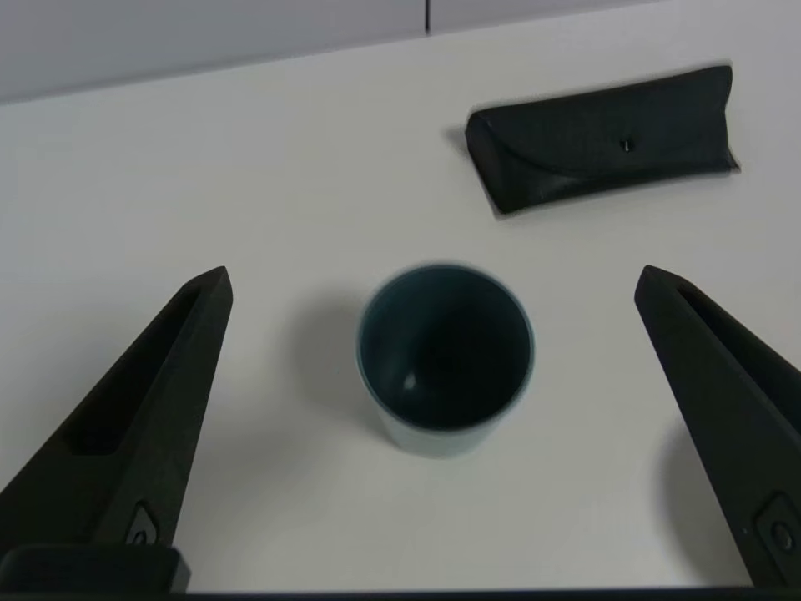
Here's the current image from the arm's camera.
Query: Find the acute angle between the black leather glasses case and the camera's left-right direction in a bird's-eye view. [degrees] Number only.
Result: 10
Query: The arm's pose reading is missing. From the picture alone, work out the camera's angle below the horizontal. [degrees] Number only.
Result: 67
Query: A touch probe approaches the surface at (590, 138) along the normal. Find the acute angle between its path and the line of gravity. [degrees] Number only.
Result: 21
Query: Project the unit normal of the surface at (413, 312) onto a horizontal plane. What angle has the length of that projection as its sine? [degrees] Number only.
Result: 85
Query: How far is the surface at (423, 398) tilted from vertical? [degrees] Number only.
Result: 87
